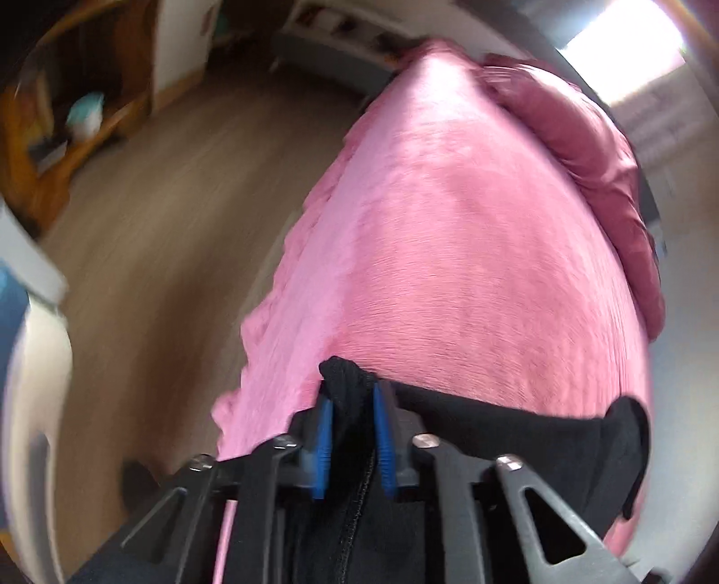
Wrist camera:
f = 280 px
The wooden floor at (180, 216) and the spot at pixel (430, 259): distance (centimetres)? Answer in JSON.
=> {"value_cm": 66.2}
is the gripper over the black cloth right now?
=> yes, it is
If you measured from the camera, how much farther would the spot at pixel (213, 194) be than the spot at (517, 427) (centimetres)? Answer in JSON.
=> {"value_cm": 47.3}
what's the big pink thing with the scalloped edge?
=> a bed cover
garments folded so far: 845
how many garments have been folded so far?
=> 845 garments
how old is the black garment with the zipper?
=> Can't tell its age from a photo.
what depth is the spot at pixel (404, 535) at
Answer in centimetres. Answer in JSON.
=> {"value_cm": 10.3}
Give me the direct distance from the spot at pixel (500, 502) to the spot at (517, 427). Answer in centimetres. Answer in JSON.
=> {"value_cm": 11.0}
